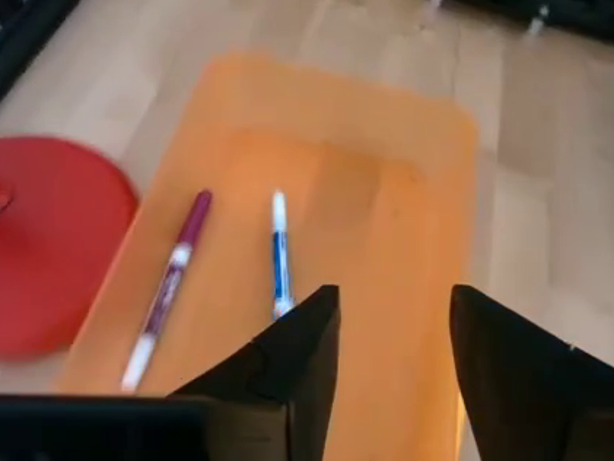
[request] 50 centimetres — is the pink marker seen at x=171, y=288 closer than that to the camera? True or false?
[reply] True
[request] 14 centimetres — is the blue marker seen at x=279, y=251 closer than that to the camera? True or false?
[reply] False
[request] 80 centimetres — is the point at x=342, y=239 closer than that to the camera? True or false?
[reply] True
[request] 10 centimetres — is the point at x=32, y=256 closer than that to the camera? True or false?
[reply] False
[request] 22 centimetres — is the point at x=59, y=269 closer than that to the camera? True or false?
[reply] False
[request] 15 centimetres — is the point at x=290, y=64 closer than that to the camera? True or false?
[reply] False
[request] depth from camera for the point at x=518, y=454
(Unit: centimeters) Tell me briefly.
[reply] The depth is 6.9 centimetres.
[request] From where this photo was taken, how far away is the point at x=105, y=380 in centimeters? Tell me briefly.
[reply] Around 27.6 centimetres.
